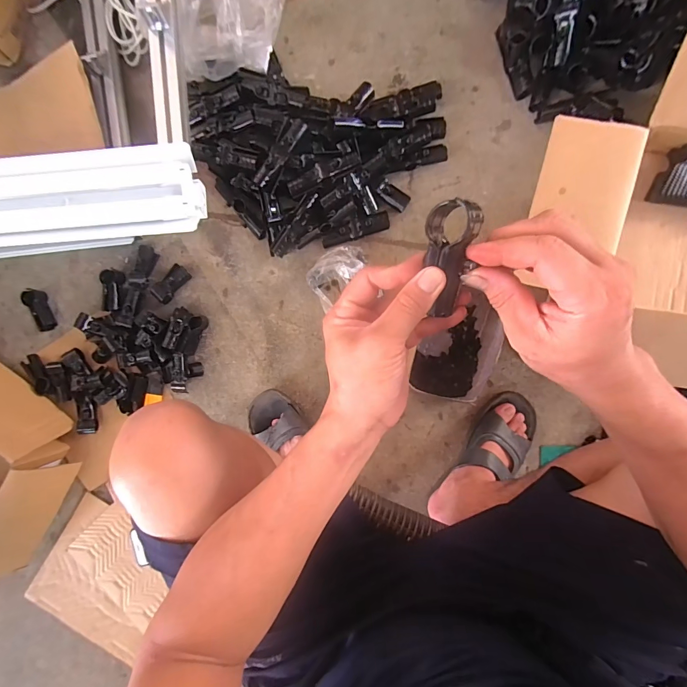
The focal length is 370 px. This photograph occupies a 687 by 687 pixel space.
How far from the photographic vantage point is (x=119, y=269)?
736mm

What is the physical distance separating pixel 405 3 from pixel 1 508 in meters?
1.22

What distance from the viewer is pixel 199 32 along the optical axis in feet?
2.31

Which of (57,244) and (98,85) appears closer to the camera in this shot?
(57,244)

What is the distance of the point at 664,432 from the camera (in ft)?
0.91

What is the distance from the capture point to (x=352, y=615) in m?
0.39

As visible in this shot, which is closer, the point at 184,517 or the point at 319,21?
the point at 184,517

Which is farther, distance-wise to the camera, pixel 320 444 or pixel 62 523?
pixel 62 523

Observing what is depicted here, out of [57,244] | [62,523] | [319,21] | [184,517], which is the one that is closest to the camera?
[184,517]

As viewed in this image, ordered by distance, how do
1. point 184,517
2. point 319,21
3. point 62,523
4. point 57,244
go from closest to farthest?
point 184,517 < point 57,244 < point 62,523 < point 319,21

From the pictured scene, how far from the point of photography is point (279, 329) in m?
0.74

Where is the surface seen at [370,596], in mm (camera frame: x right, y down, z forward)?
(29, 288, 398)

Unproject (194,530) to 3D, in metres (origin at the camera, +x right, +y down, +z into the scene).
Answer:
(-0.138, 0.173, 0.317)

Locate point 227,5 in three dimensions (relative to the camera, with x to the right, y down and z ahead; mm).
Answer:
(-201, -563, 665)

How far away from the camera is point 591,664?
0.35 metres

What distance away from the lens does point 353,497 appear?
52.1cm

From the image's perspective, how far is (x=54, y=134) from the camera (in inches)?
29.10

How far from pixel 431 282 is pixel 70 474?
84.3 cm

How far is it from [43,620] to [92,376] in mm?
589

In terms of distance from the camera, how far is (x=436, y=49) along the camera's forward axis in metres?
0.78

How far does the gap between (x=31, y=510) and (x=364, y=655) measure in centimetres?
71.9

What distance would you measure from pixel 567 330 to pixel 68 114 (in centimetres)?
93.5

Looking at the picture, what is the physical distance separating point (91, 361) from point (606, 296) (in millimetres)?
813
